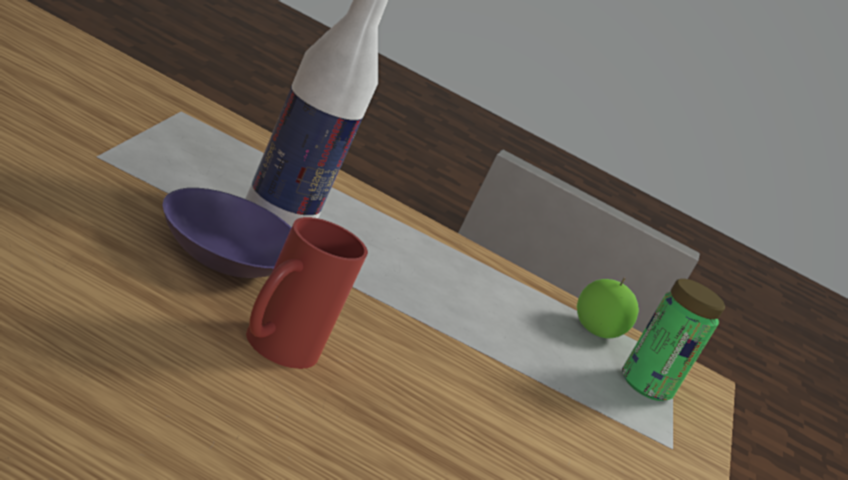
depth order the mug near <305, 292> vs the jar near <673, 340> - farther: jar
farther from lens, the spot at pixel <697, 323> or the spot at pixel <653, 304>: spot at pixel <653, 304>
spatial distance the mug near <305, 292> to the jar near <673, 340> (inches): 17.2
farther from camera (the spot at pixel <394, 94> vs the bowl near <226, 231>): spot at pixel <394, 94>
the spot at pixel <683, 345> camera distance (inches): 47.8
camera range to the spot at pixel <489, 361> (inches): 45.9
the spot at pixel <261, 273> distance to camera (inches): 42.1
